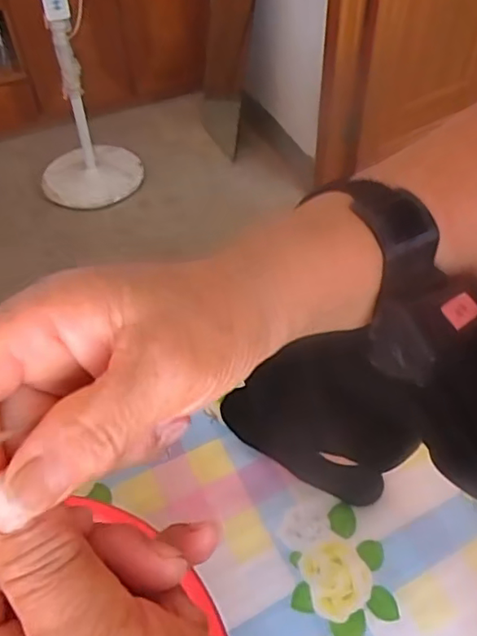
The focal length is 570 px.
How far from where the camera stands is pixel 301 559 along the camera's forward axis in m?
0.662

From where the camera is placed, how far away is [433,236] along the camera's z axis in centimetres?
26.4

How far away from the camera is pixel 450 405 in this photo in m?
0.458

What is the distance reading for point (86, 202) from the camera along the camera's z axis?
6.856 ft

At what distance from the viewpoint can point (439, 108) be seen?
198.2cm

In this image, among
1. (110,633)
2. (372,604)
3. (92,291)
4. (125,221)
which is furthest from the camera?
(125,221)

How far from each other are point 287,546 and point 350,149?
5.826 ft

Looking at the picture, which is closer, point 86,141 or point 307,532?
point 307,532

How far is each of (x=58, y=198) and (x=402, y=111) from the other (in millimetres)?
1282

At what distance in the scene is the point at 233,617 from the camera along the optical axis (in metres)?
0.618

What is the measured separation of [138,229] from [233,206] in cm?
34.1

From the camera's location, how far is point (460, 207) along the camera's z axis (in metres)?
0.266

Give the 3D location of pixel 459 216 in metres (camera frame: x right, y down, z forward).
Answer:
(0.107, -0.050, 0.266)

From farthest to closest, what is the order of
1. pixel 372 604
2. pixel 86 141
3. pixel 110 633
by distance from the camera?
1. pixel 86 141
2. pixel 372 604
3. pixel 110 633

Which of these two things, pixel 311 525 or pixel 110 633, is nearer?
pixel 110 633

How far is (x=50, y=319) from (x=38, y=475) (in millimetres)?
43

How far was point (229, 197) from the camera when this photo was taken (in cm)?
202.4

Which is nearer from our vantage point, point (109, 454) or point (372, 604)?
point (109, 454)

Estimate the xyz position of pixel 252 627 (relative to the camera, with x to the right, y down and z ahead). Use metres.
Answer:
(0.017, 0.313, 0.613)

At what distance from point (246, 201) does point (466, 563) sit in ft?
5.086

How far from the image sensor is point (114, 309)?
178mm

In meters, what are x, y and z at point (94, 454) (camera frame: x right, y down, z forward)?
(-0.040, 0.038, 0.167)

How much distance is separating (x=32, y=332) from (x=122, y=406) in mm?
34
